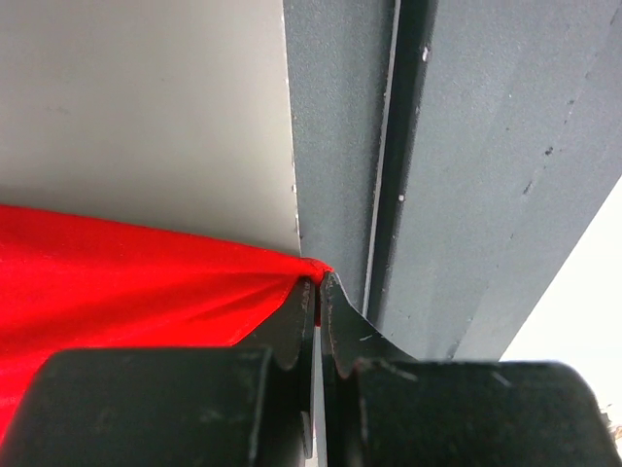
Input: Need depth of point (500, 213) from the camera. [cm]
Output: around 16.7 cm
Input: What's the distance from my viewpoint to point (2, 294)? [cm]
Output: around 11.7 cm
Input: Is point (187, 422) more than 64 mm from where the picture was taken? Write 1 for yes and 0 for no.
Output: 0
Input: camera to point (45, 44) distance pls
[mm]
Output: around 79 mm
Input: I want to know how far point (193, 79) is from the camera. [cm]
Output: around 9.3 cm
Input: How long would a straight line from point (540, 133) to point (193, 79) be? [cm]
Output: around 12.4 cm
